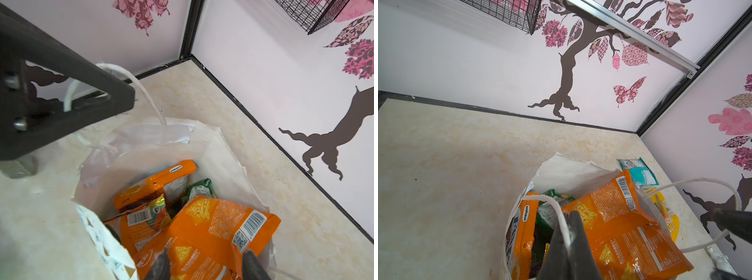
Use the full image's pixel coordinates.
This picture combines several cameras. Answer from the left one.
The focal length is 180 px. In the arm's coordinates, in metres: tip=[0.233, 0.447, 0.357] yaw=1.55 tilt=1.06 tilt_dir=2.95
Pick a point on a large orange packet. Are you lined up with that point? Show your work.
Large orange packet: at (214, 225)
Spot straight below the gripper: (153, 276)
Offset right in the image: about 0.048 m
Offset up in the image: about 0.045 m
Image right, in the arm's axes = (cos(yaw), sin(yaw)) = (cos(1.55), sin(1.55)) = (0.021, 1.000)
Image up, in the arm's axes = (-sin(yaw), cos(yaw)) = (-1.000, 0.021)
Move = offset right * image right + offset up * image up = 0.048 * (0.021, 1.000) + 0.045 * (-1.000, 0.021) = (-0.044, 0.049) m
Goal = tip + move = (0.233, 0.447) + (-0.044, 0.049) = (0.189, 0.496) m
Length of the move = sqrt((-0.044)^2 + 0.049^2) = 0.066 m
Lined up (within 0.02 m)? 0.066 >= 0.02, so no
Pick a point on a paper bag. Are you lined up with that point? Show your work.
Paper bag: at (148, 148)
Spot straight below the gripper: (153, 276)
Offset right in the image: about -0.041 m
Offset up in the image: about 0.145 m
Image right, in the arm's axes = (cos(yaw), sin(yaw)) = (cos(1.55), sin(1.55)) = (0.021, 1.000)
Image up, in the arm's axes = (-sin(yaw), cos(yaw)) = (-1.000, 0.021)
Move = offset right * image right + offset up * image up = -0.041 * (0.021, 1.000) + 0.145 * (-1.000, 0.021) = (-0.146, -0.038) m
Goal = tip + move = (0.233, 0.447) + (-0.146, -0.038) = (0.087, 0.409) m
Length of the move = sqrt((-0.146)^2 + (-0.038)^2) = 0.151 m
Lined up (within 0.02 m)? 0.151 >= 0.02, so no
